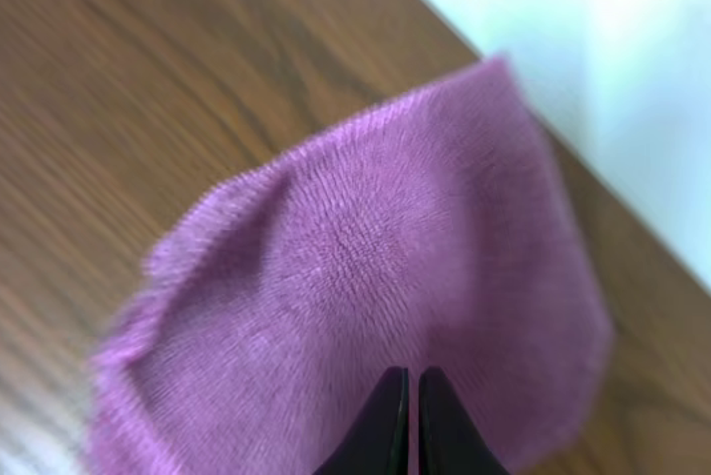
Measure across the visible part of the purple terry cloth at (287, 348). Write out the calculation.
Actual size ≈ 27.0 cm
Edges: (92, 425), (579, 236)
Size in pixels = √((579 - 92)² + (425 - 236)²) = 522 px
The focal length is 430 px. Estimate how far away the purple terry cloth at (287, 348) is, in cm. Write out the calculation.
Depth = focal length × actual size / size in pixels = 430 × 27.0 / 522 = 22.2 cm
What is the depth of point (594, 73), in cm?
25.7
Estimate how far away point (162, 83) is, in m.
0.23
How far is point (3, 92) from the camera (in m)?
0.21
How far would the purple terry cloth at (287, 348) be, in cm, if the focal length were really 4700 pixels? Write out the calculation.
Depth = focal length × actual size / size in pixels = 4700 × 27.0 / 522 = 243.1 cm
